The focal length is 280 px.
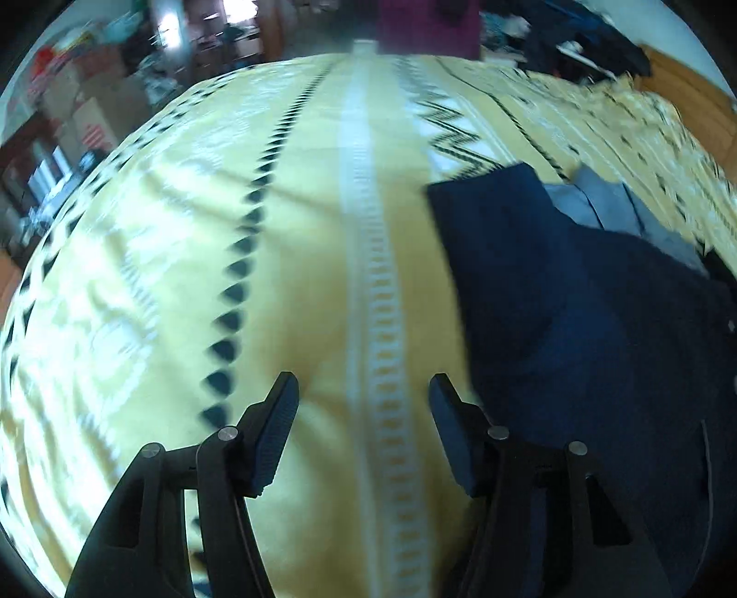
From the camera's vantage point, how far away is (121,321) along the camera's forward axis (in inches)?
5.75

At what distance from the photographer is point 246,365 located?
0.130 m

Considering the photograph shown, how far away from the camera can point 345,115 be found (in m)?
0.291

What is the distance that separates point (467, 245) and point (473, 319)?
0.164 ft

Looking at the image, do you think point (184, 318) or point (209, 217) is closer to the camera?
point (184, 318)

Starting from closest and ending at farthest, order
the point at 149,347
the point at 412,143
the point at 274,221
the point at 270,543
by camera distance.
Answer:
the point at 270,543, the point at 149,347, the point at 274,221, the point at 412,143

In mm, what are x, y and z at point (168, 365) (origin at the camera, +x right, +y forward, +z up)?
(-109, 130, -32)

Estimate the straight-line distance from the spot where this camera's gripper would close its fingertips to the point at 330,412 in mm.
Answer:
22

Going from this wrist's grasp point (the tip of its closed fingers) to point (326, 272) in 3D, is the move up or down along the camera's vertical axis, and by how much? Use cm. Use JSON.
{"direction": "up", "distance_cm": 5.5}

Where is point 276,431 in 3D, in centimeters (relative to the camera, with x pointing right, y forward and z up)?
(-3.0, 8.7, -4.2)

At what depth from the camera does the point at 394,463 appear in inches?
4.09

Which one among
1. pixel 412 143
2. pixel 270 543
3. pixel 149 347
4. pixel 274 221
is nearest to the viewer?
pixel 270 543

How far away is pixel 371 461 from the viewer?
105 millimetres

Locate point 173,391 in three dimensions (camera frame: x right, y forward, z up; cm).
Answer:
(-10.1, 12.2, -4.5)

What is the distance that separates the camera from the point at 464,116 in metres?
0.289

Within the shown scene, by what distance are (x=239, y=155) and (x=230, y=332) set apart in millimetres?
214

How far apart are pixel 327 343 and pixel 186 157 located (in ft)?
1.038

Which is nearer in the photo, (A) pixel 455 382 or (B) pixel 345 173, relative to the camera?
(A) pixel 455 382

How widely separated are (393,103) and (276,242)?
0.939ft

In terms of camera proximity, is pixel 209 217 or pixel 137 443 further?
pixel 209 217

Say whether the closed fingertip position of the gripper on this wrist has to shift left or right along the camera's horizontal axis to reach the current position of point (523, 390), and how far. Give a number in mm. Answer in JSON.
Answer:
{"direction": "right", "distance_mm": 74}

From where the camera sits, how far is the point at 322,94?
353 millimetres

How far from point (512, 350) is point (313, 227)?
13.9 centimetres

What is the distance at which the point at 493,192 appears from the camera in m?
0.181

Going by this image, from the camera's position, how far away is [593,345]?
11.9 cm

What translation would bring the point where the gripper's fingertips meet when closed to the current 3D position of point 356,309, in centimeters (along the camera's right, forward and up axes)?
(-0.3, 1.5, 3.4)

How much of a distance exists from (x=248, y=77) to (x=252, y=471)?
0.874 m
